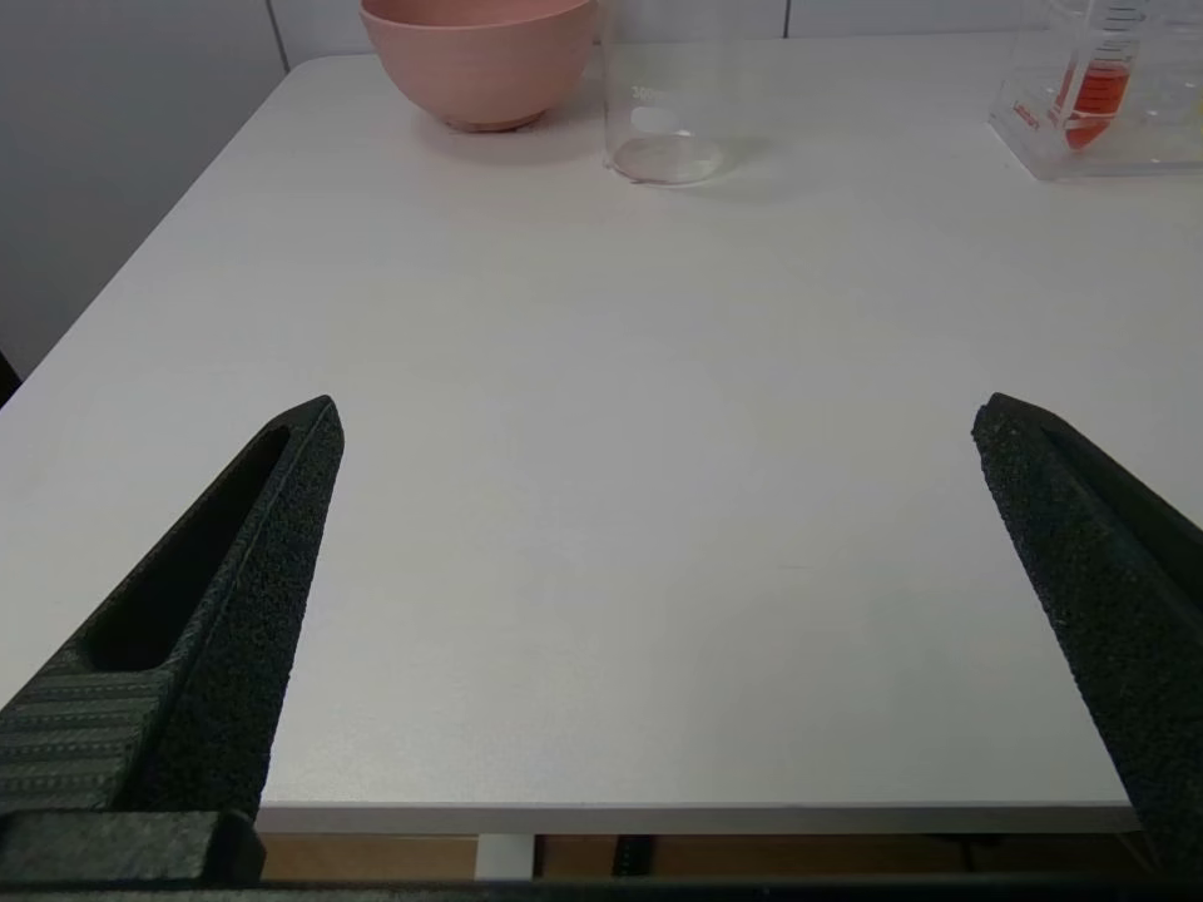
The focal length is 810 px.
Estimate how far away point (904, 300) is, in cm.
36.9
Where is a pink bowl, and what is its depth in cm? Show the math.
Pixel: (484, 58)
Edge pixels: (384, 65), (584, 65)
Size in the image = 584 - 384 = 200 px
Physical size: about 12.3 cm
Distance from the camera = focal length * physical size / size in the image = 810 * 12.3 / 200 = 49.8 cm
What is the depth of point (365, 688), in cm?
24.3
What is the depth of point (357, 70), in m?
0.616
